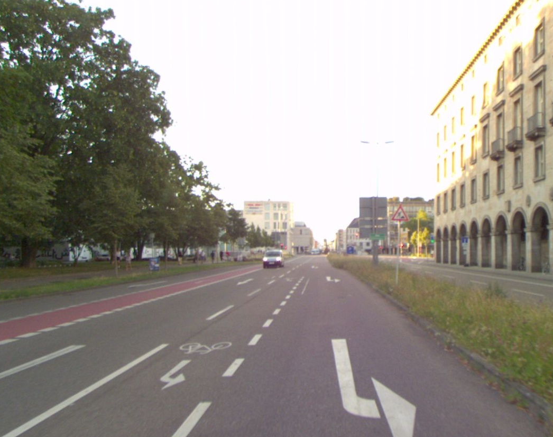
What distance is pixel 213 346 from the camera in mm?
8492

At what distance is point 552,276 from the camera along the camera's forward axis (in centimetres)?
2739

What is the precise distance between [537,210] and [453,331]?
29.0 meters

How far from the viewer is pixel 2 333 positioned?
11068mm

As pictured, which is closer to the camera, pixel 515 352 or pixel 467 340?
pixel 515 352

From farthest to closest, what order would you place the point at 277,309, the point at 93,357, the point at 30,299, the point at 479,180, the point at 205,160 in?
the point at 205,160, the point at 479,180, the point at 30,299, the point at 277,309, the point at 93,357

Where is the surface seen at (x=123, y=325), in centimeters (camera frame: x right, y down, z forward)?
(-352, 256, 1156)

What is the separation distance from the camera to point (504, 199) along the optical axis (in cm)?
3800

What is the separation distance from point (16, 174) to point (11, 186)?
79cm

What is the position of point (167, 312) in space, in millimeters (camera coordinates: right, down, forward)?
(-3024, 2718, 13855)

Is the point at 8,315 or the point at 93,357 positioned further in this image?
the point at 8,315

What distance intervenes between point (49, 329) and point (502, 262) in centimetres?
3730

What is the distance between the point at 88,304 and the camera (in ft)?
56.2

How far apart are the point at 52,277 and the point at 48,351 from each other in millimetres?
23684

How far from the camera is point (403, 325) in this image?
32.5 ft

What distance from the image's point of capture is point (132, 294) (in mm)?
20845

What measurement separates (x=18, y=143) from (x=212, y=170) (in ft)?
162

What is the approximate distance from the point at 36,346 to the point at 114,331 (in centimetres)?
174

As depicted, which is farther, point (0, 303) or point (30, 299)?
point (30, 299)

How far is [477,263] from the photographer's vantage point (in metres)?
46.5

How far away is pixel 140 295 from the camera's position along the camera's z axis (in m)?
19.8

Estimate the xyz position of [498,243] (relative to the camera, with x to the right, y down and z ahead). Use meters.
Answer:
(19.14, 2.25, 39.53)

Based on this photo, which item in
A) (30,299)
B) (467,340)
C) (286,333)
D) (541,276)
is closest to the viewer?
(467,340)
